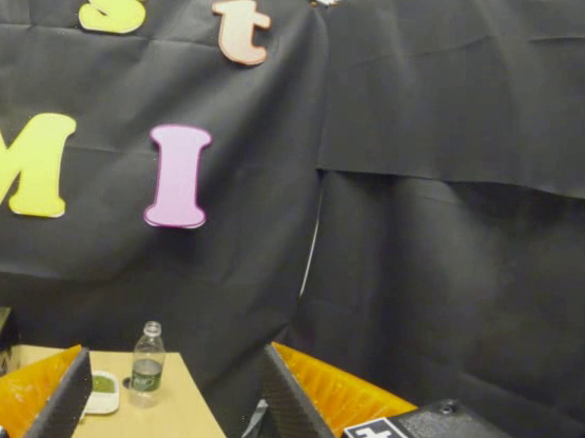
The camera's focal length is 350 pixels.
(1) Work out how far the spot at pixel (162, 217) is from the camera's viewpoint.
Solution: Along the camera's viewing axis, the spot at pixel (162, 217) is 31.0 inches out.
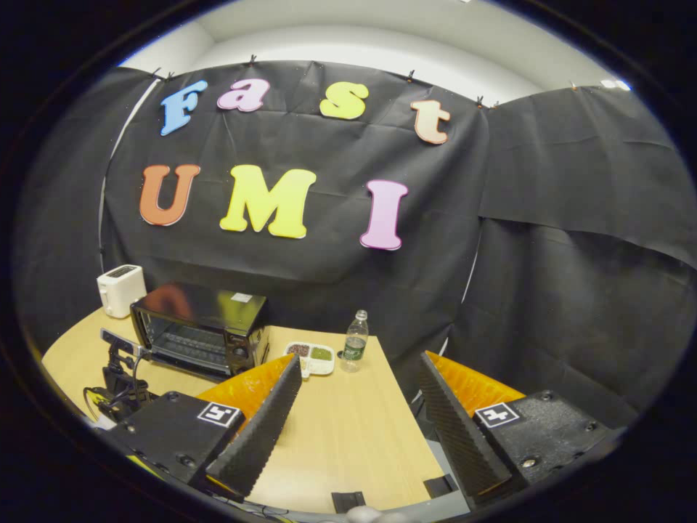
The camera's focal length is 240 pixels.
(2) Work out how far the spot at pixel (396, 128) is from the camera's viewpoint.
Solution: Along the camera's viewing axis, the spot at pixel (396, 128) is 31.8 inches out.
